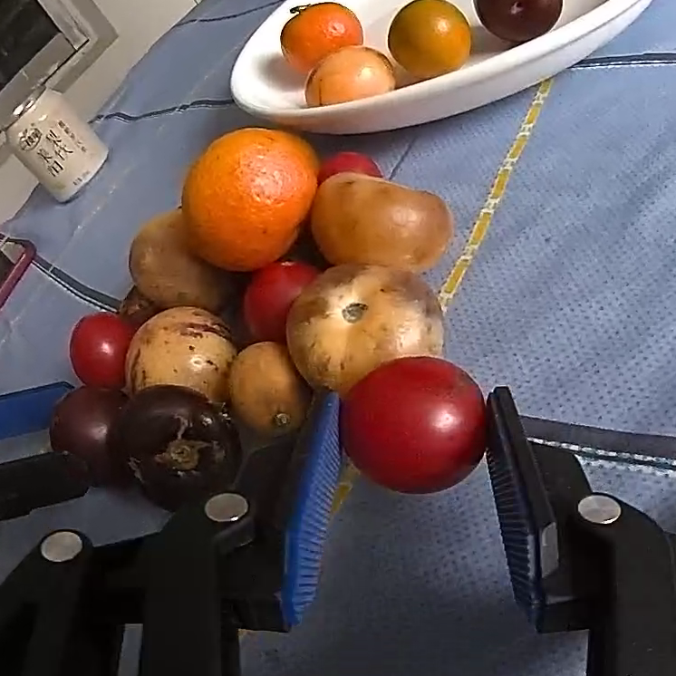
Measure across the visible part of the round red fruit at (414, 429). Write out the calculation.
Real size ≈ 3.0 cm
Edges: (412, 357), (416, 494)
Size in the image = √((416 - 412)² + (494 - 357)²) = 137 px
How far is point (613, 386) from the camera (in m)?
0.138
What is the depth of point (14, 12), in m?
1.103
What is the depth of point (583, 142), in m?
0.199
